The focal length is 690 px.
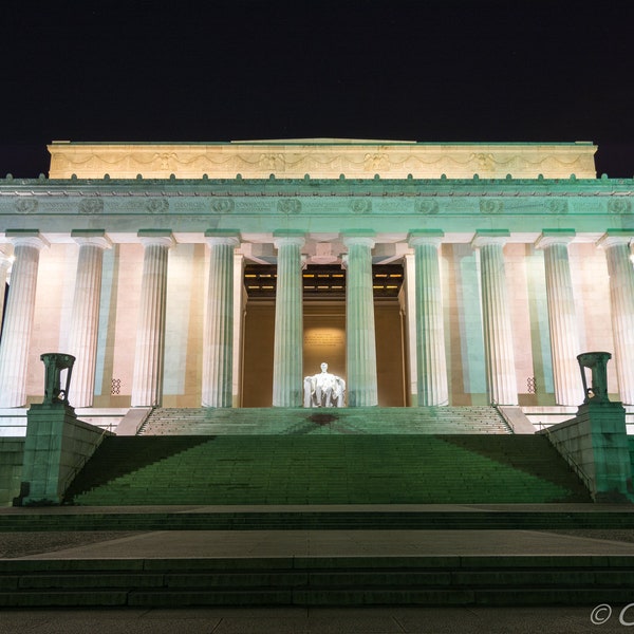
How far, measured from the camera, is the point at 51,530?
59.7ft

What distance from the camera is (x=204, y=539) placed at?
14750 mm

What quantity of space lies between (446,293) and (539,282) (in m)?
6.84

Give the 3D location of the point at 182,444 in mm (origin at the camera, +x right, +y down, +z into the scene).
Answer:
(-6074, 5741, 31062)

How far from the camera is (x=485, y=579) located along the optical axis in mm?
10570

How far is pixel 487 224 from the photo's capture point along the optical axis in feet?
146

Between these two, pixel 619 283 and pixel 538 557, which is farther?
pixel 619 283

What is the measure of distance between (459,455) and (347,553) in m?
18.4

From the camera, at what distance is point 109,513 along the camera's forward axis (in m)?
19.5

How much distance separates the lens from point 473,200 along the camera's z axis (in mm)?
44781

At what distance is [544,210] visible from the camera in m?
44.6

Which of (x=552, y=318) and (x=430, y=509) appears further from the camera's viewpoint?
(x=552, y=318)

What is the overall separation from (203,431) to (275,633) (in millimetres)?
28187

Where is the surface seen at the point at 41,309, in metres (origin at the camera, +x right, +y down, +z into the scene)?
(-19.19, -0.55, 48.03)

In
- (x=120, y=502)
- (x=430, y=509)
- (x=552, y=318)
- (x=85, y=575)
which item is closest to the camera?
(x=85, y=575)

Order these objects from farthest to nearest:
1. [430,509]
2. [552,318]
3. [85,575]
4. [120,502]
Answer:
[552,318]
[120,502]
[430,509]
[85,575]

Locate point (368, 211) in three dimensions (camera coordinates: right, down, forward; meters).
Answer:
(3.32, -6.81, 44.66)

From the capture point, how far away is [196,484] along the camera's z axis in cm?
2628

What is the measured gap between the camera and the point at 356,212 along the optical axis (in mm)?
44656

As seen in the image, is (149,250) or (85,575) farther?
(149,250)

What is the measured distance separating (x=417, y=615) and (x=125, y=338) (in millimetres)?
41100

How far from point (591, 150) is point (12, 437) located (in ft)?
141

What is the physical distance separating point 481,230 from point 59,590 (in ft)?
124
